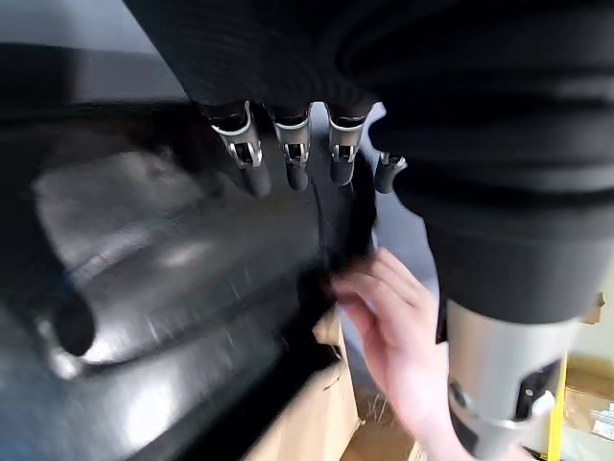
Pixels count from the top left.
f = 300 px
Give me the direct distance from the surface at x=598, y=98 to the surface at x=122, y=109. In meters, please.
0.152 m
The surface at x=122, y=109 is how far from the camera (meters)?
0.127 m
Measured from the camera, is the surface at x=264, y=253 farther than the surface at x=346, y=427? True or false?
false
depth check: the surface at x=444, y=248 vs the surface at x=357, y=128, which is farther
the surface at x=357, y=128
